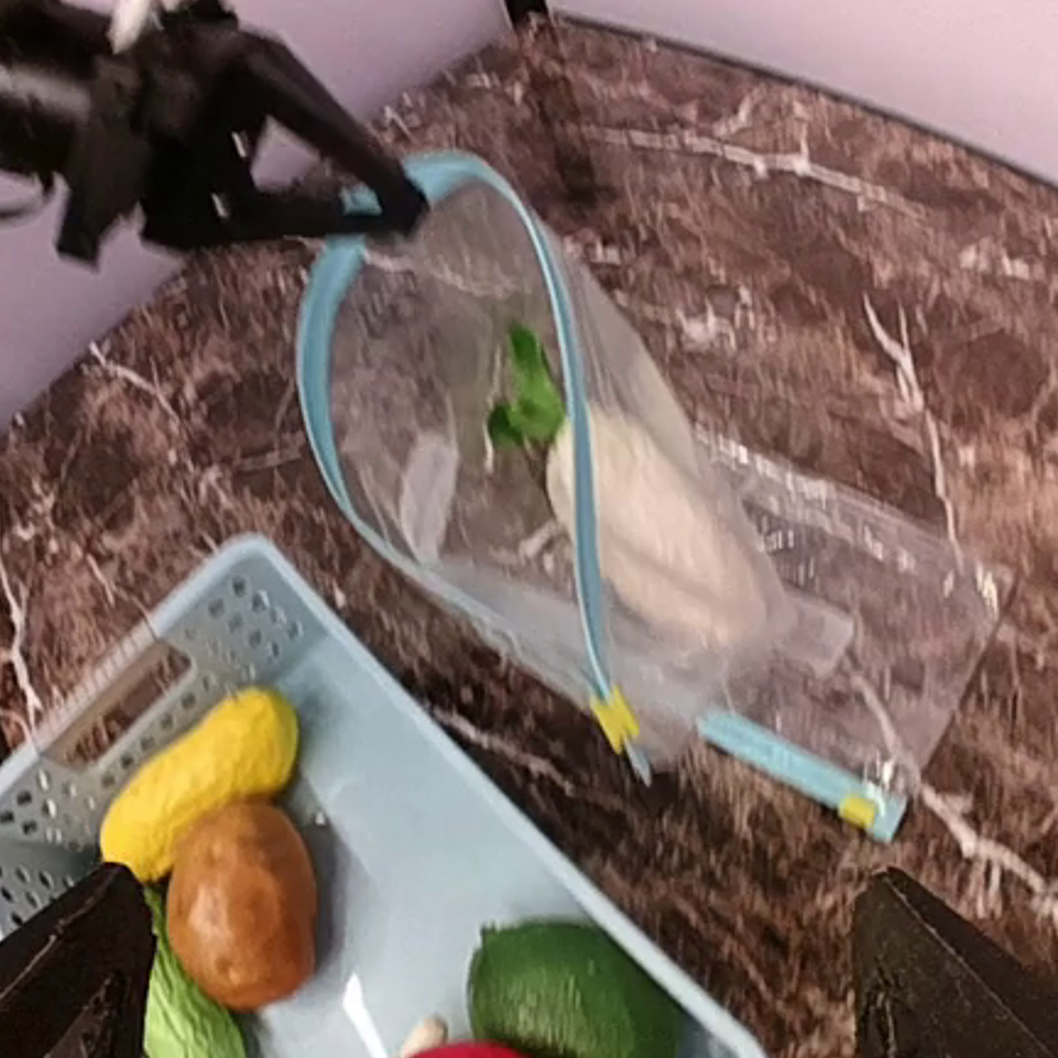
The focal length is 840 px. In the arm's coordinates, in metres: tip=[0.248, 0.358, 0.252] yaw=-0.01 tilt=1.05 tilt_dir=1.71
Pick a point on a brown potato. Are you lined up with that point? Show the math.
Brown potato: at (241, 892)
Where the gripper would land if lowered straight down: (645, 961)
Error right in the image: about -0.159 m
Error up in the image: about 0.027 m
Image right, in the arm's axes = (cos(yaw), sin(yaw)) = (cos(-0.01), sin(-0.01)) = (1.000, -0.010)
Image up, in the arm's axes = (-sin(yaw), cos(yaw)) = (0.010, 1.000)
Move = error right * image right + error up * image up = -0.159 * (1.000, -0.010) + 0.027 * (0.010, 1.000) = (-0.159, 0.029) m
New position = tip + move = (0.248, 0.358) + (-0.159, 0.029) = (0.089, 0.387) m
Length of the move = sqrt((-0.159)^2 + 0.029^2) = 0.162 m
Lined up (within 0.02 m)? 0.162 >= 0.02, so no
